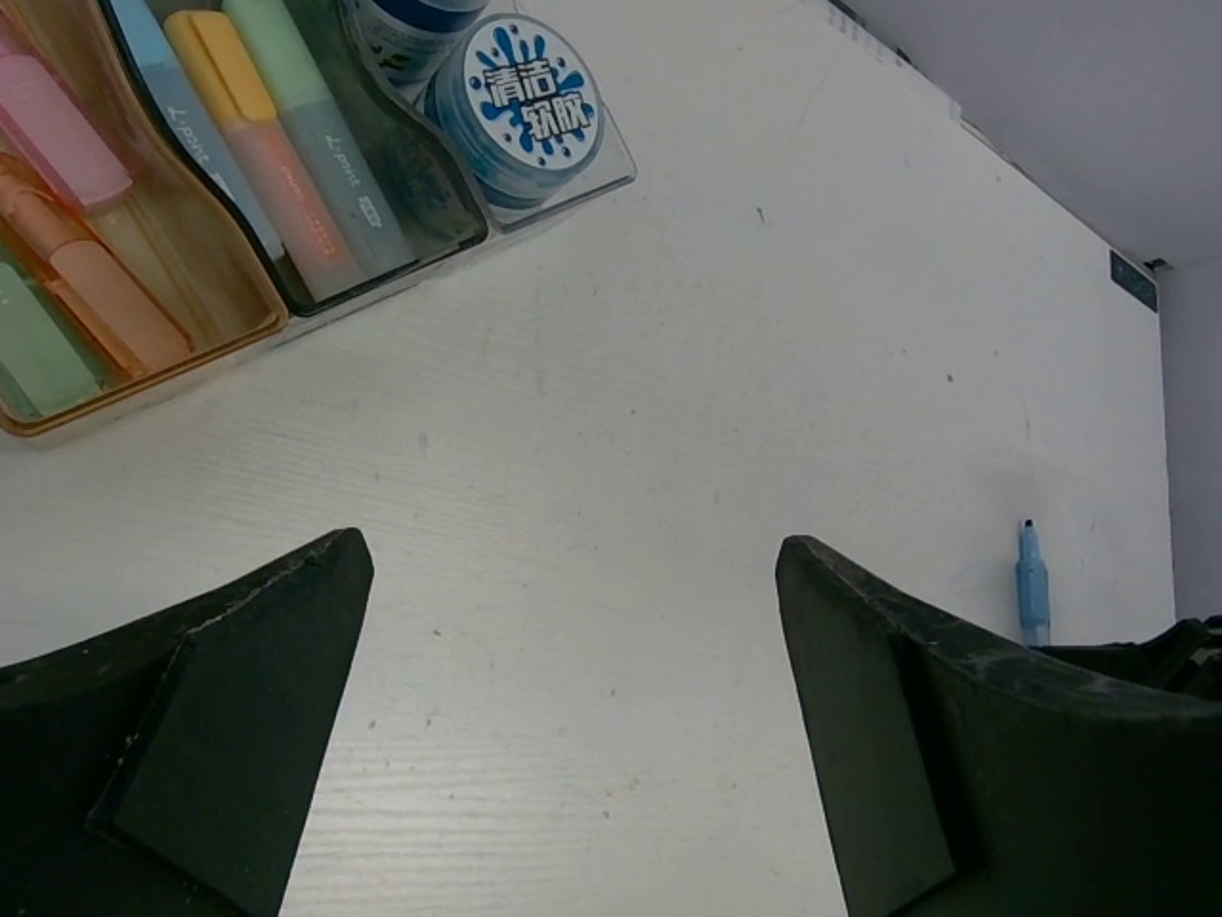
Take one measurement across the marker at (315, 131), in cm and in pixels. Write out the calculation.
Real span ≈ 2.1 cm
Endpoints: (295, 143), (342, 118)
Span in the image = √((342 - 295)² + (143 - 118)²) = 53 px
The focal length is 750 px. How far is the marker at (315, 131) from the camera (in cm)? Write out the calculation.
Distance from the camera = focal length · real span / span in the image = 750 · 2.1 / 53 = 29.7 cm
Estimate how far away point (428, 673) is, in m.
0.309
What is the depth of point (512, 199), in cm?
28.7
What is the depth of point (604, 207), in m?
0.386
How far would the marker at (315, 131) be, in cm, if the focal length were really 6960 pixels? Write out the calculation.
Distance from the camera = focal length · real span / span in the image = 6960 · 2.1 / 53 = 275.8 cm
